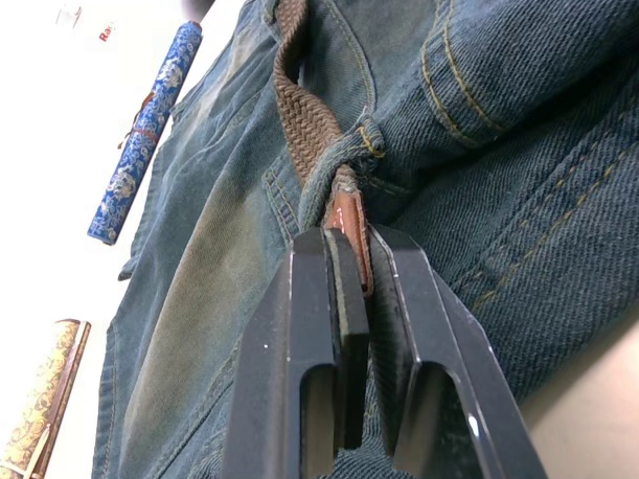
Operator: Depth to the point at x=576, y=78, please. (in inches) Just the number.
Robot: 3.3
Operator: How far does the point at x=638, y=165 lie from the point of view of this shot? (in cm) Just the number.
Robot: 7.7
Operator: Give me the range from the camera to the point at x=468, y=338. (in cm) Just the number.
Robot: 6.3
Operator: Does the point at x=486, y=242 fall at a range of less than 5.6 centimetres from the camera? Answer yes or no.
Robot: No
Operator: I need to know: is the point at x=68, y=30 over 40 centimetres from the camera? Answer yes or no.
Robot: Yes
